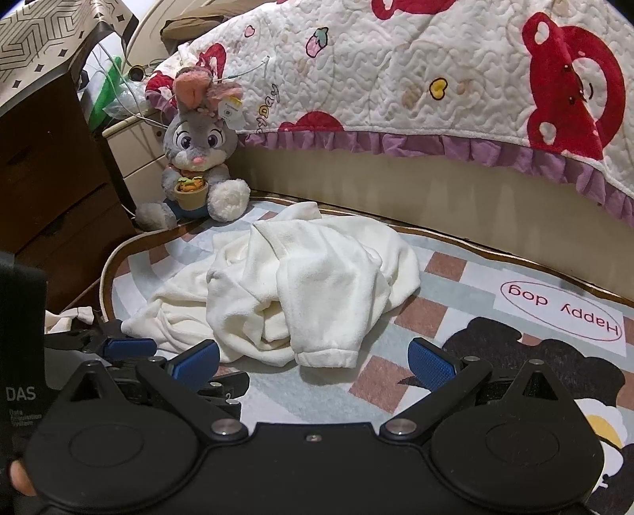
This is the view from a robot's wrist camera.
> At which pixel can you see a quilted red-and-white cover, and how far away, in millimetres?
436,79, 386 mm
